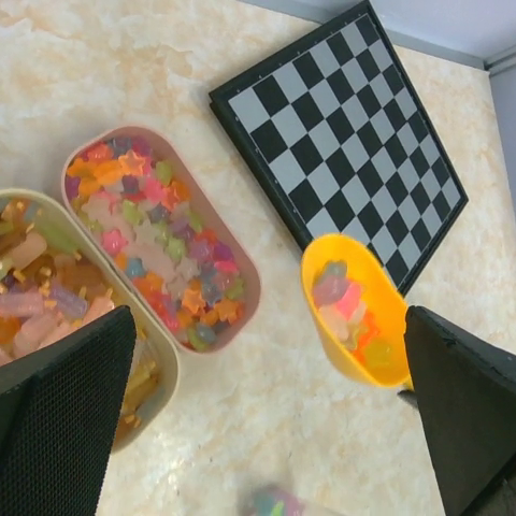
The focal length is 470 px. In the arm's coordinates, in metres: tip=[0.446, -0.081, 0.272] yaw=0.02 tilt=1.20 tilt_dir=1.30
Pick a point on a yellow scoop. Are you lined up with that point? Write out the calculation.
Yellow scoop: pixel (333, 247)
Where the gripper would land if lowered straight down: (69, 345)
Error right in the image ~ 0.081 m
Error up in the image ~ 0.047 m
Image right, in the arm's axes = (cos(yaw), sin(yaw)) = (cos(0.02), sin(0.02)) = (1.000, 0.020)
Image up, in the arm's axes = (-sin(yaw), cos(yaw)) = (-0.020, 1.000)
Move = error right * image right + error up * image up = 0.081 * (1.000, 0.020) + 0.047 * (-0.020, 1.000) = (0.080, 0.049) m
Target = tip + move = (0.446, -0.081) + (0.080, 0.049) = (0.526, -0.032) m
Distance to move = sqrt(0.080**2 + 0.049**2) = 0.094 m
Lined up (within 0.02 m)? 0.094 >= 0.02, so no
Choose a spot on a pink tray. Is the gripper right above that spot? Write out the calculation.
Pink tray: pixel (162, 149)
Where the gripper would land if lowered straight down: (69, 345)
Error right in the image ~ 0.045 m
Error up in the image ~ 0.155 m
Image right, in the arm's axes = (cos(yaw), sin(yaw)) = (cos(0.02), sin(0.02)) = (1.000, 0.020)
Image up, in the arm's axes = (-sin(yaw), cos(yaw)) = (-0.020, 1.000)
Move = error right * image right + error up * image up = 0.045 * (1.000, 0.020) + 0.155 * (-0.020, 1.000) = (0.042, 0.156) m
Target = tip + move = (0.446, -0.081) + (0.042, 0.156) = (0.488, 0.075) m
Distance to move = sqrt(0.042**2 + 0.156**2) = 0.162 m
Lined up (within 0.02 m)? 0.162 >= 0.02, so no
